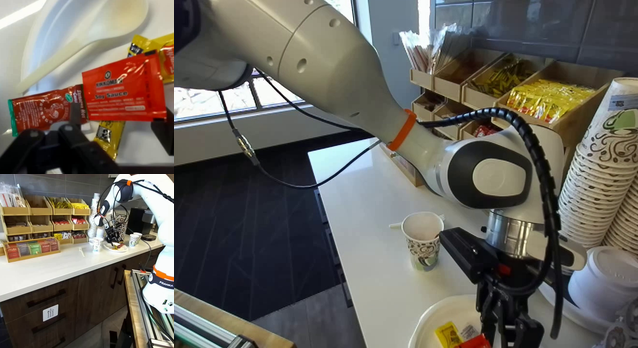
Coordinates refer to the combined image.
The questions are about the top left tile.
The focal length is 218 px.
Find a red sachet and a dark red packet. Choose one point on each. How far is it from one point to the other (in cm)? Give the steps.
Red sachet: at (123, 87), depth ~ 16.8 cm
Dark red packet: at (42, 109), depth ~ 20.9 cm
Difference across the image ~ 7.2 cm
Depth difference = 20.9 - 16.8 = 4.1 cm
Straight-line distance = sqrt(difference across the image**2 + depth difference**2) = sqrt(7.2**2 + 4.1**2) = 8.3 cm
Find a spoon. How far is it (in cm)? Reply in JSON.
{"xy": [116, 16], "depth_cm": 18.7}
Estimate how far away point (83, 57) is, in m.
0.21
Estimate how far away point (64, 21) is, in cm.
20.6
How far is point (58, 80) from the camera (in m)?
0.22
